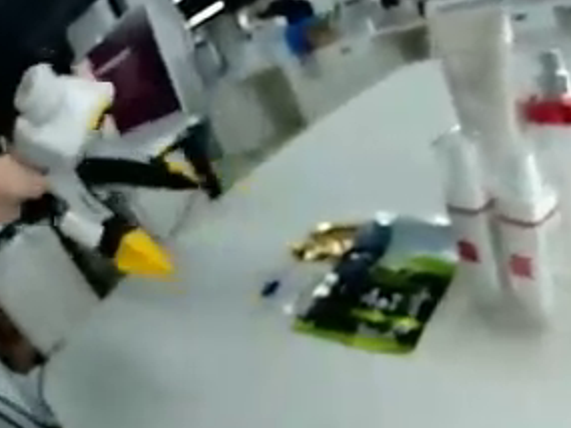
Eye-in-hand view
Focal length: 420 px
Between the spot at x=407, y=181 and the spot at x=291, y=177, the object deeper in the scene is the spot at x=291, y=177.
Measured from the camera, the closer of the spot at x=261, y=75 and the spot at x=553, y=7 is the spot at x=553, y=7.
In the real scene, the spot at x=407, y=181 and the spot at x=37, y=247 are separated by 1.62 metres, point to point.
